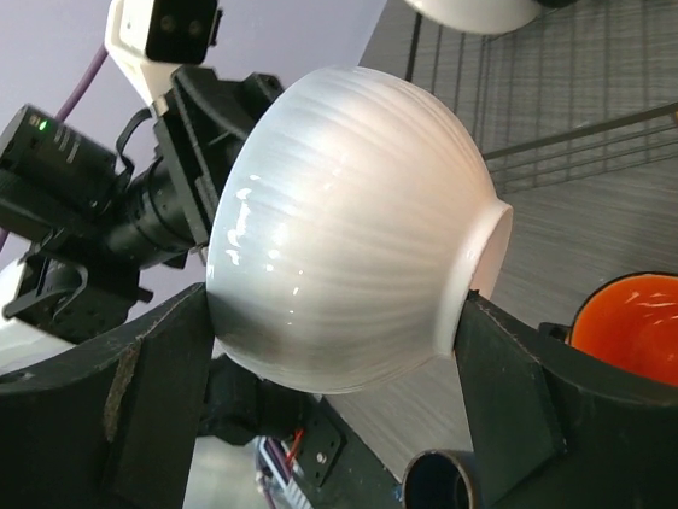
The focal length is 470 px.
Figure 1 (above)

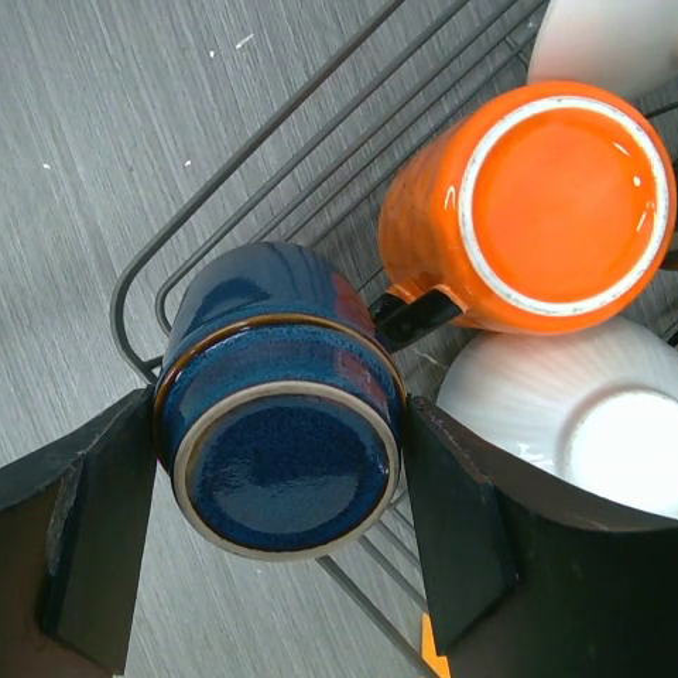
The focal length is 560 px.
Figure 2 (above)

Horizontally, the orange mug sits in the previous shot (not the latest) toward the right.
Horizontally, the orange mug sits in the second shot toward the right.
